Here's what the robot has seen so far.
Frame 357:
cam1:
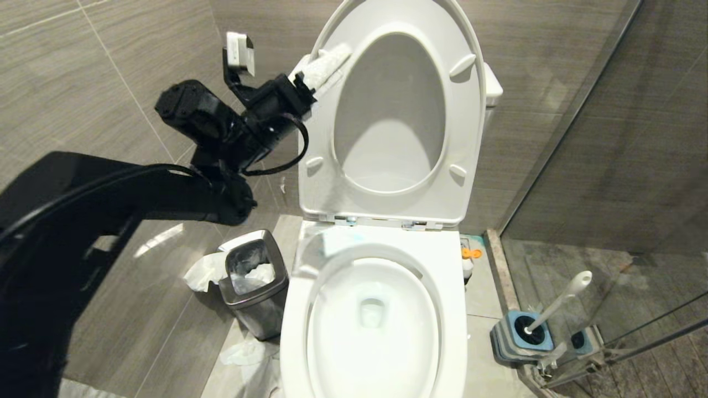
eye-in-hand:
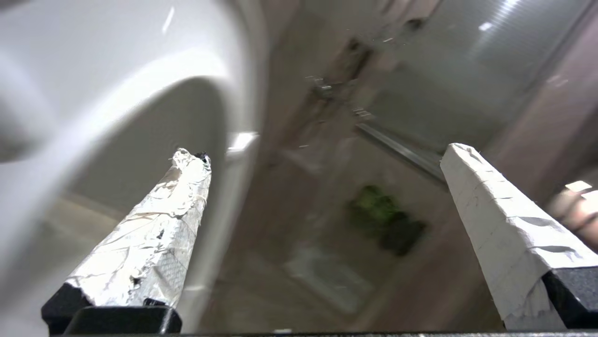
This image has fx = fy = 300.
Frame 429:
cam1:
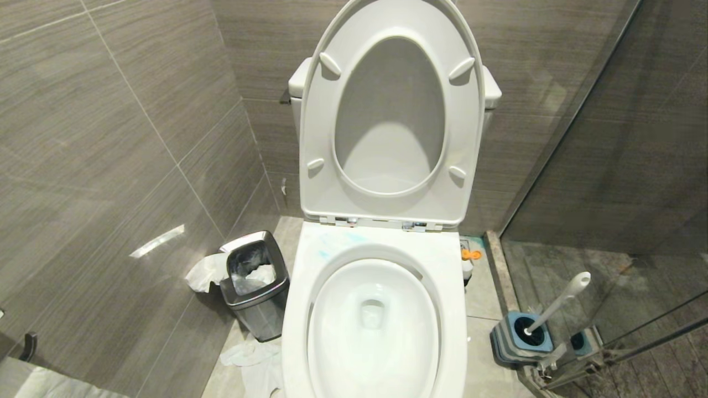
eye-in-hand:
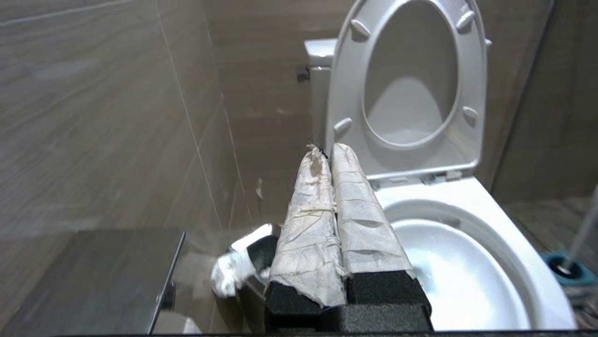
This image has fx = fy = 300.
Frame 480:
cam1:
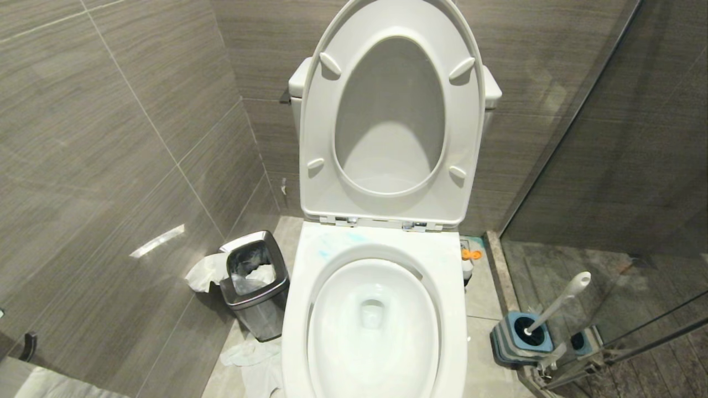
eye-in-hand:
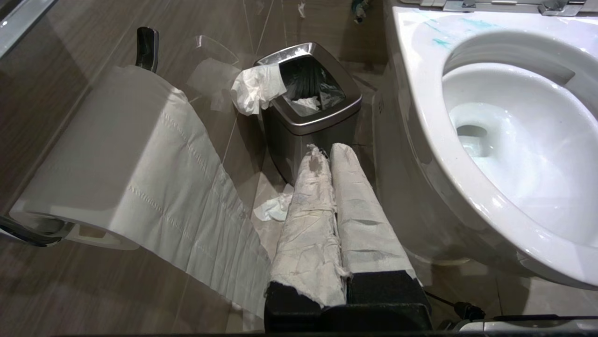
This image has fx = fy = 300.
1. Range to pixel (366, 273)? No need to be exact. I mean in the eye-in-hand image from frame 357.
1.6m.
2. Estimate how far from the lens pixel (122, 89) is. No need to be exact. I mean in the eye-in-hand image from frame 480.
0.2m.
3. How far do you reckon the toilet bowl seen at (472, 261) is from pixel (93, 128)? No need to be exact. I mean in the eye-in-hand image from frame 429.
0.8m.
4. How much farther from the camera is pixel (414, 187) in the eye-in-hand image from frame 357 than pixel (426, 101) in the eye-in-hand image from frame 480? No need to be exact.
1.1m.
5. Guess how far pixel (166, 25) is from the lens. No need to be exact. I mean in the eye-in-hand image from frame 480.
0.3m.
